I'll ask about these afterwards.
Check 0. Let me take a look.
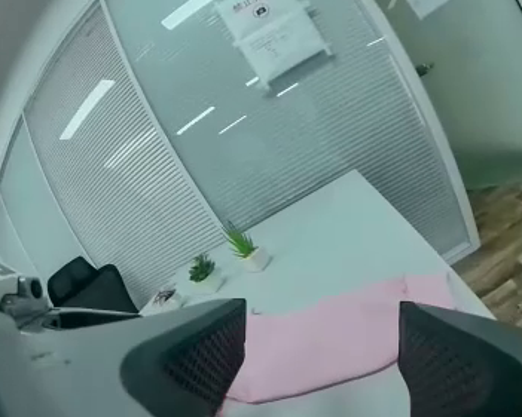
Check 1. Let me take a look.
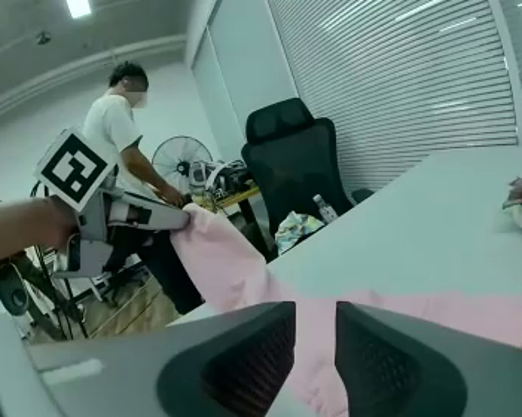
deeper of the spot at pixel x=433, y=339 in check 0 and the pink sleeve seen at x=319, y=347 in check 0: The pink sleeve seen at x=319, y=347 in check 0
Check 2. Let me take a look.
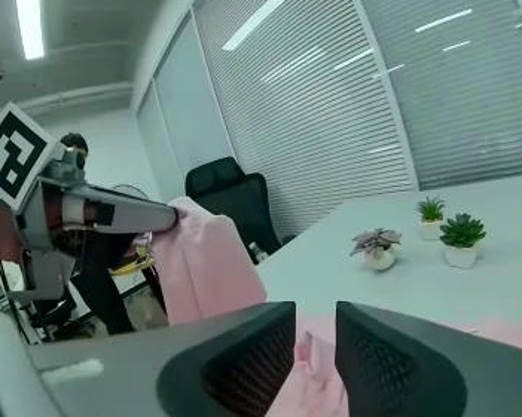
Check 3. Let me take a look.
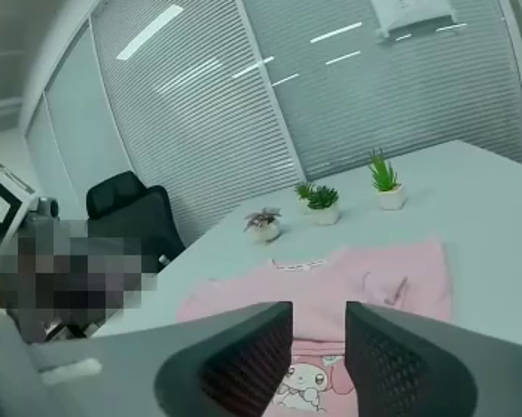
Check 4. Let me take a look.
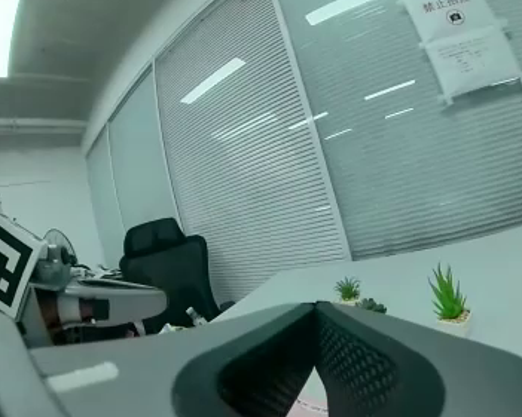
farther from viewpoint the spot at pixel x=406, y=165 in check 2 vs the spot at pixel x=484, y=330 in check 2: The spot at pixel x=406, y=165 in check 2
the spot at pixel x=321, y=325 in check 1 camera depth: 238 mm
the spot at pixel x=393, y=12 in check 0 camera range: 1011 mm
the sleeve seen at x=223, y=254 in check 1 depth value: 316 mm
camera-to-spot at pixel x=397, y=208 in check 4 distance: 741 mm
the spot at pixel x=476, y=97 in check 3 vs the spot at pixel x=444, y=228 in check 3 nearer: The spot at pixel x=444, y=228 in check 3
